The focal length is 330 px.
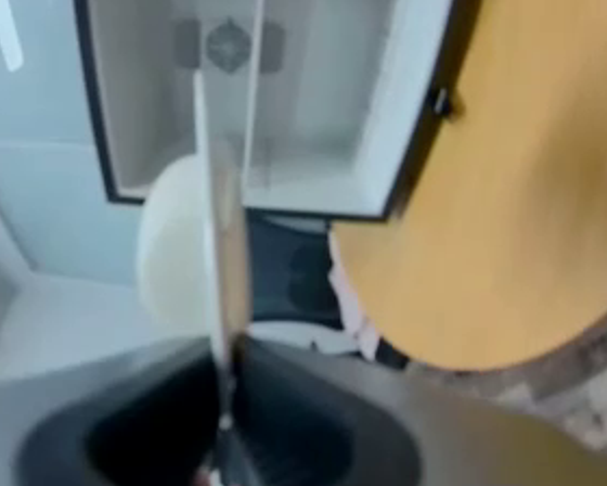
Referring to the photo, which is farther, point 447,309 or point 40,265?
point 40,265

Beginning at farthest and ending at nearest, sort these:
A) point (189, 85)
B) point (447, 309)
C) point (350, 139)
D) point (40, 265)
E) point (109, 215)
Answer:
point (40, 265)
point (109, 215)
point (350, 139)
point (189, 85)
point (447, 309)

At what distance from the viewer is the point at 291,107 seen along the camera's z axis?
569 mm

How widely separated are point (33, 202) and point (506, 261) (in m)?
1.853

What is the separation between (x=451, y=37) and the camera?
33.1 cm

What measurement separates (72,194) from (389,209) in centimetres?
144.2

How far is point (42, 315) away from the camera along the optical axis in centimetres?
178.5

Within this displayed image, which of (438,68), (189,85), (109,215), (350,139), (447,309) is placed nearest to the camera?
(438,68)

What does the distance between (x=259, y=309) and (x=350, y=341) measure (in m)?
0.433

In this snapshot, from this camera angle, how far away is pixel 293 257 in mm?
1484

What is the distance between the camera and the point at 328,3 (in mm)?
440

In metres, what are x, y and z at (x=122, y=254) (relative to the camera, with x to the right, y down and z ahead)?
(-1.002, 0.096, 1.658)

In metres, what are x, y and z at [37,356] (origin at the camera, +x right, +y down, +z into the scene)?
(-1.640, 0.822, 1.658)

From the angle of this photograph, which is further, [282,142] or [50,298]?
[50,298]

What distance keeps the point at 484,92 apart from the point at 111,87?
45.0cm

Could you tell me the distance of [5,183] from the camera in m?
1.179

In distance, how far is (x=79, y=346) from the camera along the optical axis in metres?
1.751

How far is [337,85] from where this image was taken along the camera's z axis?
21.52 inches

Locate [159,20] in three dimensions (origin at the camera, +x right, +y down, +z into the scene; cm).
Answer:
(-22.5, -36.5, 42.1)

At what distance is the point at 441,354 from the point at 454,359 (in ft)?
0.090

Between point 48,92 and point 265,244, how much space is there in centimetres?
110.7

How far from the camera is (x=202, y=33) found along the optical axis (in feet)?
1.476

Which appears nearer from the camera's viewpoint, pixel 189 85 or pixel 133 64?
pixel 133 64
